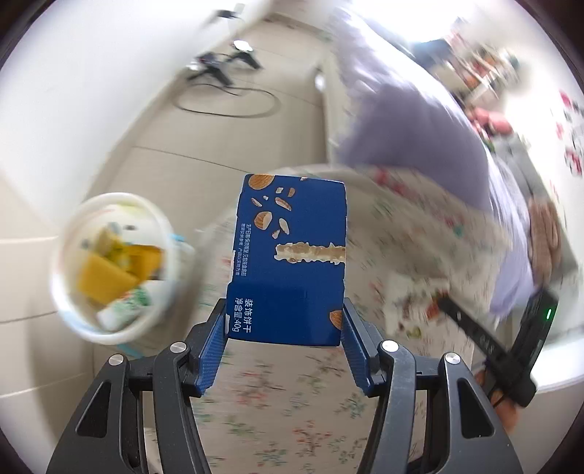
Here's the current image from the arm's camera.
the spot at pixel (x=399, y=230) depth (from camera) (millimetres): 295
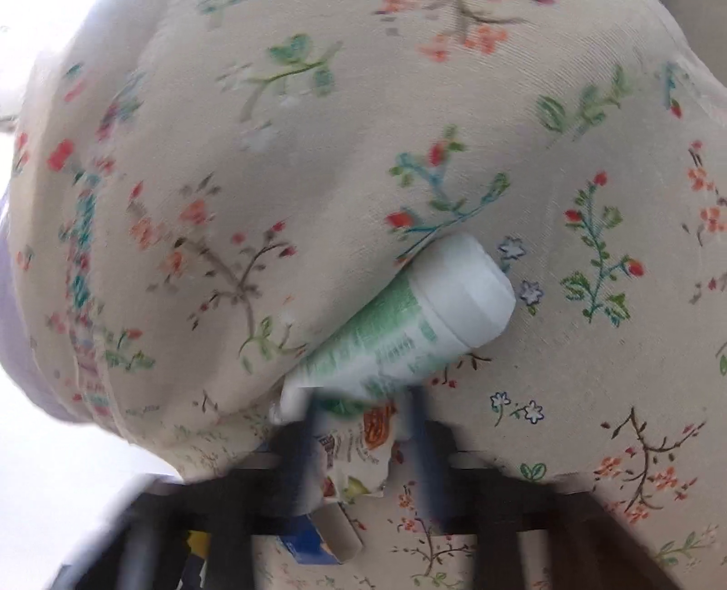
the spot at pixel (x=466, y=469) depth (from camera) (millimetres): 70
